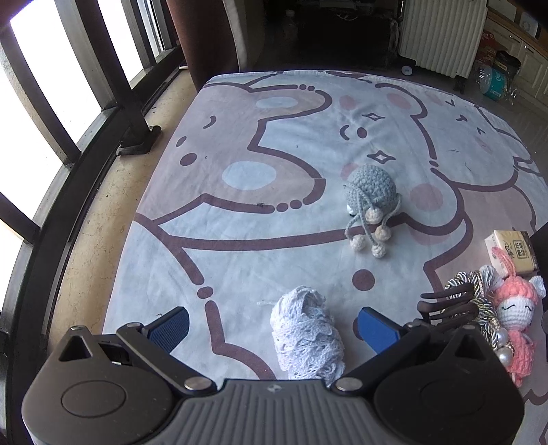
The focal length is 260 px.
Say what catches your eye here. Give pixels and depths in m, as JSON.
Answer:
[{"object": "grey crocheted octopus", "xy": [372, 199], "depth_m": 0.214}, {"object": "cartoon-print cloth", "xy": [240, 219], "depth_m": 0.264}]

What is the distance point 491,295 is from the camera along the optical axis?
0.569 ft

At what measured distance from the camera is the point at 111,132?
1.057ft

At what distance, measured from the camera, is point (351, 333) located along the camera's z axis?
0.202 m

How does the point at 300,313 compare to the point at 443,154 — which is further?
the point at 443,154

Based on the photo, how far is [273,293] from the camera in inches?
8.83

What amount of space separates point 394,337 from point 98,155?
418 millimetres

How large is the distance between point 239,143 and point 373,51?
82.3cm

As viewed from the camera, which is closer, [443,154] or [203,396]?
[203,396]

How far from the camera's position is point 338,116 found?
1.101 feet

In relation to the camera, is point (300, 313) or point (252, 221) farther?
point (252, 221)

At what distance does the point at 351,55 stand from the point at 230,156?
815 mm

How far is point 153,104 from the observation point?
20.53 inches

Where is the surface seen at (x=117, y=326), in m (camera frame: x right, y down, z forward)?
(-0.162, 0.080, 0.223)

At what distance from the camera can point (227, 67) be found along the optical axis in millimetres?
429

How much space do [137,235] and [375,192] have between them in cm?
26.5

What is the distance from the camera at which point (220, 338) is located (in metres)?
0.210

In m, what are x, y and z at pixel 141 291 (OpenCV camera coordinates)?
(-0.137, 0.043, 0.238)
